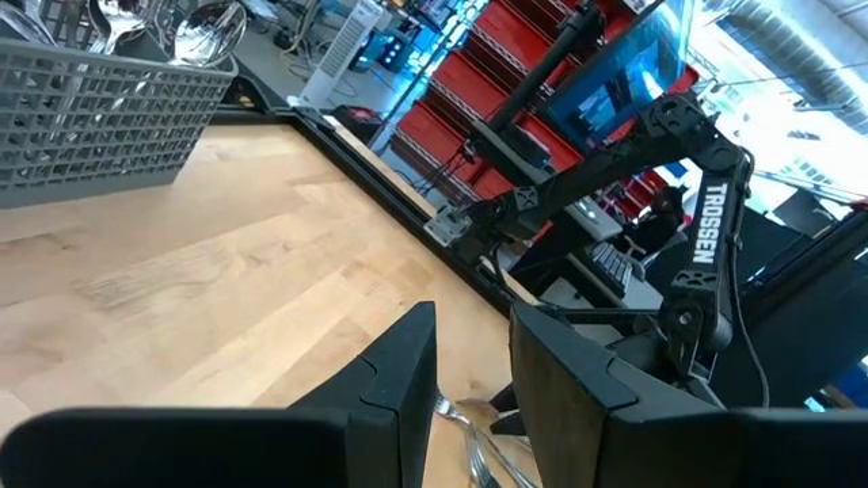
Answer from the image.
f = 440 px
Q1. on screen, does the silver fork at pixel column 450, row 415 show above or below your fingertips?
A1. Below

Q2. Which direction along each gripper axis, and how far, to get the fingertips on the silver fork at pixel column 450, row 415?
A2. Right 0.2 centimetres, then down 25.6 centimetres, then forward 26.5 centimetres

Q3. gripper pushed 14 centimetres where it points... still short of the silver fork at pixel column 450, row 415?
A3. Yes

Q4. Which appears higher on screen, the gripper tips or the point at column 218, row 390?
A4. The gripper tips

